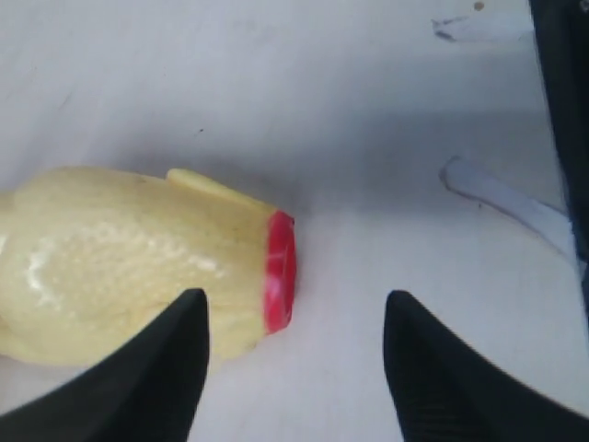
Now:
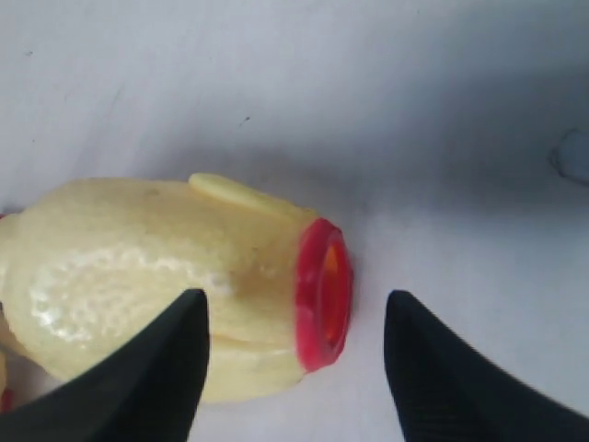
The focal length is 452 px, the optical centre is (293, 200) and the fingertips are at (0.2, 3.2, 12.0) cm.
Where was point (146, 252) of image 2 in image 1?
[143, 228]
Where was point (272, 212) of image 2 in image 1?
[243, 202]
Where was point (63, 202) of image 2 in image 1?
[59, 182]
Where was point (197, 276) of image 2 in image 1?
[187, 250]
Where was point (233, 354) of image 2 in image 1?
[212, 318]
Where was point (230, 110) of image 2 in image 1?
[184, 120]
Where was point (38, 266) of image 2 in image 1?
[38, 237]
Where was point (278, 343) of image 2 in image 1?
[249, 309]
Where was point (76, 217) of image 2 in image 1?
[76, 196]
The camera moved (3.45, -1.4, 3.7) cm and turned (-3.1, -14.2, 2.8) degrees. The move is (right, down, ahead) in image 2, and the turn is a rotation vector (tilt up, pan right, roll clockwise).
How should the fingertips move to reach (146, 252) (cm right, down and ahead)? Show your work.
Match in image 1: (143, 228)
Lens distortion: small
With the camera's turn undone = (143, 228) rotated by (3.1, 14.2, -2.8) degrees = (261, 207)
Shift in x = 261 - 146 = 115 px
Pixels from centre = 261 - 293 = -32 px
Depth = (focal length × move right - pixels from centre × move ahead) / shift = (452 × 3.45 - (-32) × 3.7) / 115 = (1559.4 - (-118.4)) / 115 = 1677.8 / 115 = 14.6 cm
Right of the camera = (x - centre x) × depth / focal length = (146 - 293) × 14.6 / 452 = -4.7 cm
Down from the camera = (y - centre y) × depth / focal length = (252 - 200) × 14.6 / 452 = 1.7 cm
Offset = (right, down, depth) - fingertips = (-4.7, 1.7, 14.6) - (0.2, 3.2, 12.0) = (-4.9, -1.5, 2.6) cm
Between the fingers? no
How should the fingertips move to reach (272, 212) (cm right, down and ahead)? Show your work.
Match in image 1: (243, 202)
Lens distortion: small
With the camera's turn undone = (243, 202) rotated by (3.1, 14.2, -2.8) degrees = (355, 177)
Shift in x = 355 - 272 = 83 px
Pixels from centre = 355 - 293 = 62 px
Depth = (focal length × move right - pixels from centre × move ahead) / shift = (452 × 3.45 - 62 × 3.7) / 83 = (1559.4 - 229.4) / 83 = 1330 / 83 = 16.0 cm
Right of the camera = (x - centre x) × depth / focal length = (272 - 293) × 16.0 / 452 = -0.7 cm
Down from the camera = (y - centre y) × depth / focal length = (212 - 200) × 16.0 / 452 = 0.4 cm
Offset = (right, down, depth) - fingertips = (-0.7, 0.4, 16.0) - (0.2, 3.2, 12.0) = (-0.9, -2.8, 4.0) cm
Between the fingers? no
